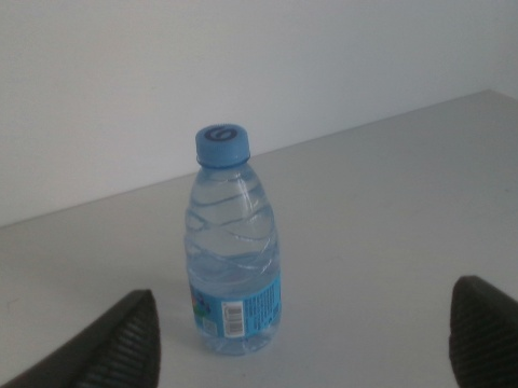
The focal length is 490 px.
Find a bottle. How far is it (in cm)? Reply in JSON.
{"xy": [231, 243], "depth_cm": 32.0}
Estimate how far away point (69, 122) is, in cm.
49.4
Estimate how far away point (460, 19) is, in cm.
70.3
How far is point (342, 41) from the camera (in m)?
0.615
